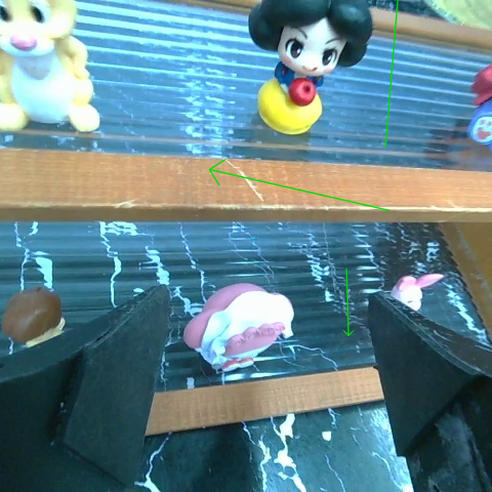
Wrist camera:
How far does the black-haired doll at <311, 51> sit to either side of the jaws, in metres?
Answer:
0.013 m right
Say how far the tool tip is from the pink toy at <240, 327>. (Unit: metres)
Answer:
~0.049 m
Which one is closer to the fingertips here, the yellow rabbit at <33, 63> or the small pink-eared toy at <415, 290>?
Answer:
The yellow rabbit
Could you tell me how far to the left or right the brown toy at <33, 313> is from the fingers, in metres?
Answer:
0.105 m left
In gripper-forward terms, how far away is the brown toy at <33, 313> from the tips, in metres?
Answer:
~0.009 m
